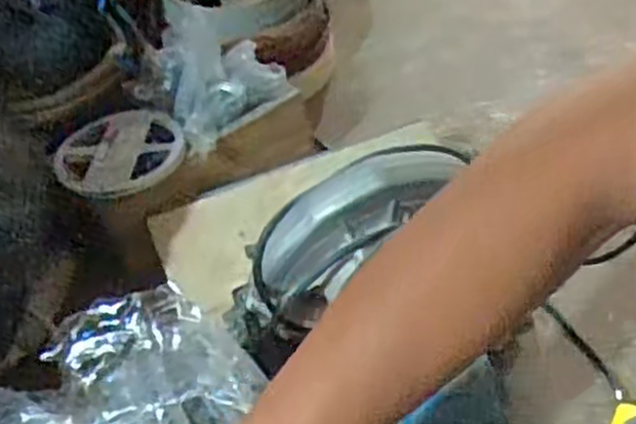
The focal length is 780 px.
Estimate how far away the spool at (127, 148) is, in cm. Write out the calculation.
Edge pixels: (56, 176), (183, 133)
Actual size ≈ 13.7 cm
Size in pixels = sqrt((183 - 56)^2 + (176 - 133)^2) = 134 px
Distance = focal length * actual size / size in pixels = 780 * 13.7 / 134 = 79.7 cm
